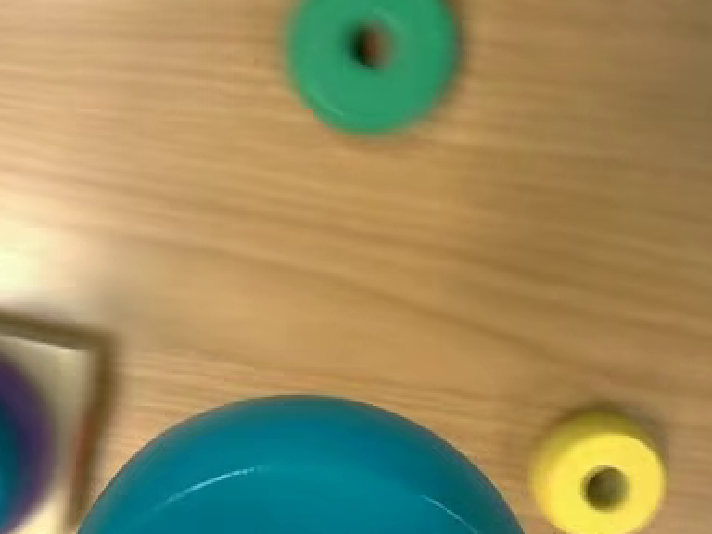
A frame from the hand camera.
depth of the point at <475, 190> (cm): 27.4
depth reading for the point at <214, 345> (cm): 27.2
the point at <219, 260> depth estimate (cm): 26.9
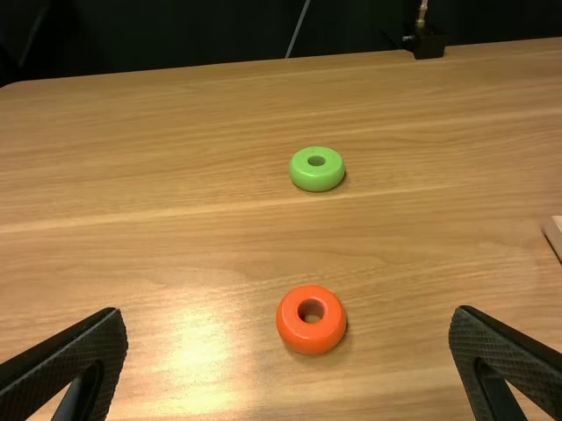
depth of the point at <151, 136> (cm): 40.8
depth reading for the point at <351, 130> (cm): 39.6
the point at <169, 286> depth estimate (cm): 25.1
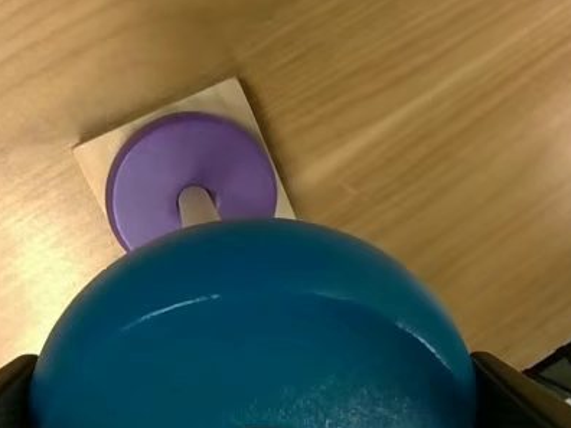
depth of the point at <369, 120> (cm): 30.1
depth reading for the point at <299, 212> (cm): 30.5
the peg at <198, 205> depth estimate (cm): 22.5
